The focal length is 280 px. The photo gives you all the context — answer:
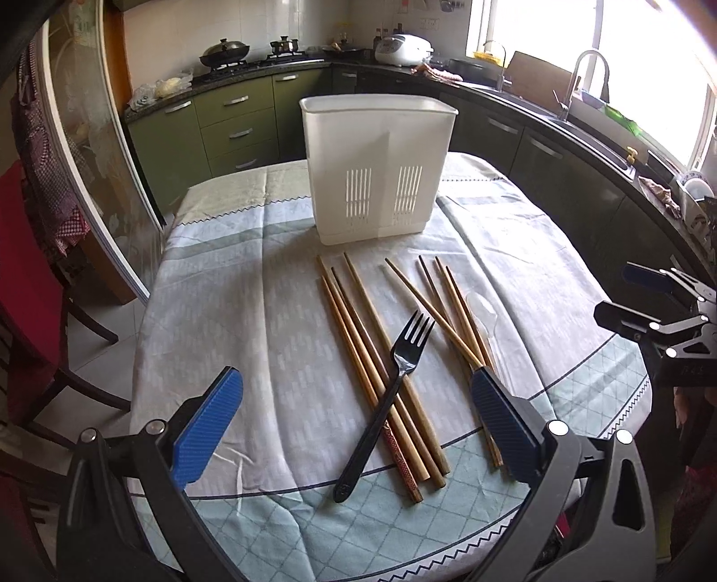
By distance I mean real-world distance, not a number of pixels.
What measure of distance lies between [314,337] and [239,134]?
1.618 meters

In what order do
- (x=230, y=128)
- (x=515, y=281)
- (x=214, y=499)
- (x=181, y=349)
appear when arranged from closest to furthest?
1. (x=214, y=499)
2. (x=181, y=349)
3. (x=515, y=281)
4. (x=230, y=128)

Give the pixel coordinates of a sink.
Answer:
(592, 140)

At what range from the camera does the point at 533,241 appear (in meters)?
0.335

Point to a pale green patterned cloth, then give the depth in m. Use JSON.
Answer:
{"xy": [233, 314], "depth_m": 0.250}

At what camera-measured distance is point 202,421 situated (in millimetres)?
75

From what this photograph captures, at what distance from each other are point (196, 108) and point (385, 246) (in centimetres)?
150.5

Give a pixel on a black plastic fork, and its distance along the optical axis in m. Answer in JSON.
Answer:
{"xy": [386, 403], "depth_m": 0.195}

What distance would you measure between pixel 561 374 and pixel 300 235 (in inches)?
12.96

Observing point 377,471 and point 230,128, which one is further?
point 230,128

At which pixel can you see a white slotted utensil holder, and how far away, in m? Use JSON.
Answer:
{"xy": [379, 168], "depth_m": 0.241}

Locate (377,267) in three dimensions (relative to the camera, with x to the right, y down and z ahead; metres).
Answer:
(0.022, -0.027, 0.290)

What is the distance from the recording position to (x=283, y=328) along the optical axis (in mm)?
244

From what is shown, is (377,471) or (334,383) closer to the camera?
(377,471)

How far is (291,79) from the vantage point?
1229 mm

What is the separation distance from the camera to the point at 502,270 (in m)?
0.295

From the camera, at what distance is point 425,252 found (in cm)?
30.7

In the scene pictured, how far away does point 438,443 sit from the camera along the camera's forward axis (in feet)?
0.593

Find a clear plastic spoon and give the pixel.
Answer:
(484,314)

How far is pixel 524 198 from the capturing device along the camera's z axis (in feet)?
1.333

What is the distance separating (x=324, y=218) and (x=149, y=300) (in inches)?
8.87

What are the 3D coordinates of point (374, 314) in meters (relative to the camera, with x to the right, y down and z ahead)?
(0.017, 0.019, 0.250)

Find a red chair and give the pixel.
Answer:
[23,278]
